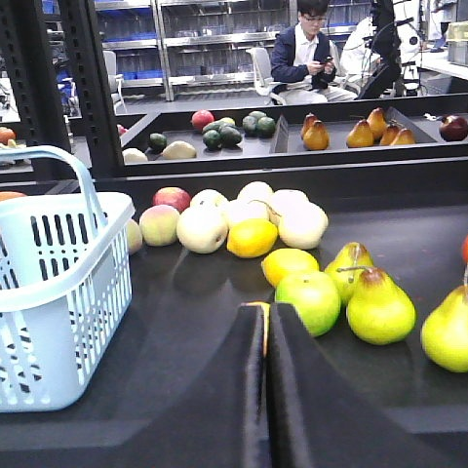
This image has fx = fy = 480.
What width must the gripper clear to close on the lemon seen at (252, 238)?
3.2 inches
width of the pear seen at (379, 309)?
2.9 inches
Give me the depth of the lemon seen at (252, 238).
30.3 inches
